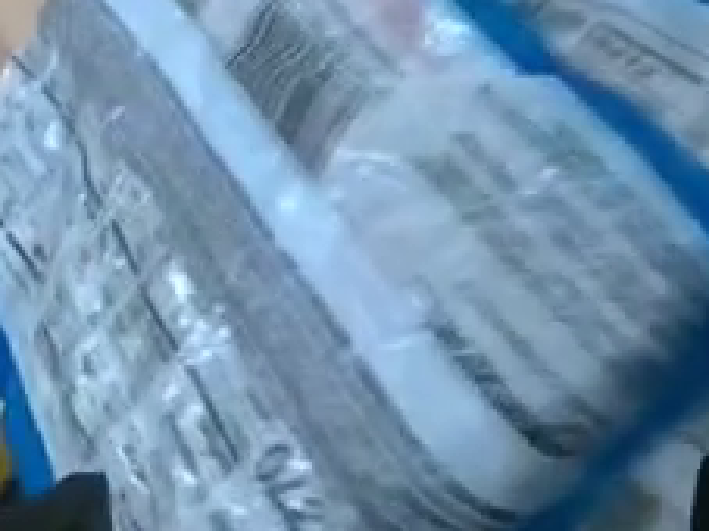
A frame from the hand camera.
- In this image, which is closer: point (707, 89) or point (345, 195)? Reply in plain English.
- Between point (345, 195) and point (707, 89), the nearer to the camera turns out to be point (345, 195).
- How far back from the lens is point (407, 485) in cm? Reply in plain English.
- Point (407, 485) has a depth from the camera of 11.4 cm.
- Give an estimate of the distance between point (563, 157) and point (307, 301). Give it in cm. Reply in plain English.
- Between point (563, 157) and point (307, 301), the distance is 3.6 cm.
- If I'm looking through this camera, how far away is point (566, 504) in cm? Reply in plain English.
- In camera coordinates, point (566, 504) has a depth of 11.1 cm.
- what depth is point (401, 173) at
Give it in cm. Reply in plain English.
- The picture puts point (401, 173) at a depth of 12.4 cm.
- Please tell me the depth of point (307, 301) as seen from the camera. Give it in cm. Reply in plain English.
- The camera's distance to point (307, 301) comes out to 12.7 cm.
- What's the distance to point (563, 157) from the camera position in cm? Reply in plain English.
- Point (563, 157) sits 11.4 cm from the camera.
